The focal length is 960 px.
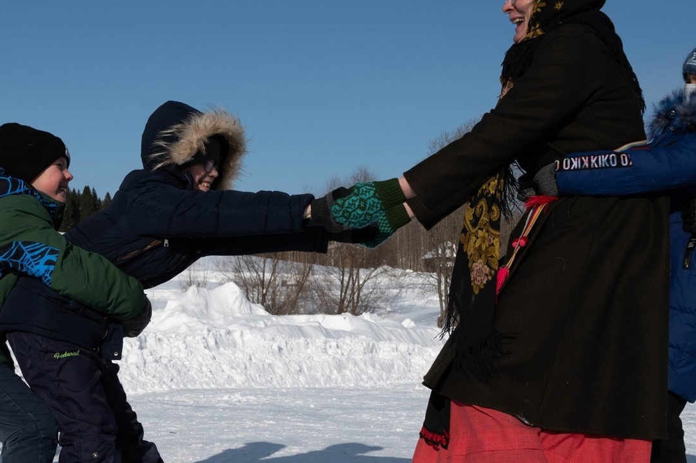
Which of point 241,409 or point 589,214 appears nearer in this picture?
point 589,214

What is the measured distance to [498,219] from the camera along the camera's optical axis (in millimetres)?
3093

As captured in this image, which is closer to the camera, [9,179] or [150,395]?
[9,179]

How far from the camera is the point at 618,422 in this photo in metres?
2.97

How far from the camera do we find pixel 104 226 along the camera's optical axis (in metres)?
3.23

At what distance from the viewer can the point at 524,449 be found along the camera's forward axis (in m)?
3.03

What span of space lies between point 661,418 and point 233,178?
1.68m

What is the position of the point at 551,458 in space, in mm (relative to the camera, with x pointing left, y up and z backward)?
(-656, -739, -3135)

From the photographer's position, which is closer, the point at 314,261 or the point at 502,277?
the point at 502,277

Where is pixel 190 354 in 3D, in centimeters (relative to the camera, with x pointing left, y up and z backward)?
(225, -175, -1349)

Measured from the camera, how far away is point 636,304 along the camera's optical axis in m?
3.04

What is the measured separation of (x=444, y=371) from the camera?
330 cm

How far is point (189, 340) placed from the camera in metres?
13.8

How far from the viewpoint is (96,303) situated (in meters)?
3.12

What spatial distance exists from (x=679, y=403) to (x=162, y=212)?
185 cm

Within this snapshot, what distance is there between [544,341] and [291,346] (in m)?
11.9

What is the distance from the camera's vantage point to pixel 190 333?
14.0 metres

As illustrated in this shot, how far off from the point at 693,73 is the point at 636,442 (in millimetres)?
1250

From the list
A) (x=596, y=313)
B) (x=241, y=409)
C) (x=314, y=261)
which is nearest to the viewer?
(x=596, y=313)

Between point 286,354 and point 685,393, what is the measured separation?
11479mm

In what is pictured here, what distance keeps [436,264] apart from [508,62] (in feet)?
101

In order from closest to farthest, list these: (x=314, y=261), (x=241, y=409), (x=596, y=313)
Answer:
(x=596, y=313) → (x=241, y=409) → (x=314, y=261)

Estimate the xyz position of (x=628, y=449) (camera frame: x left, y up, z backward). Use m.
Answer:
(-0.88, -0.68, -3.05)
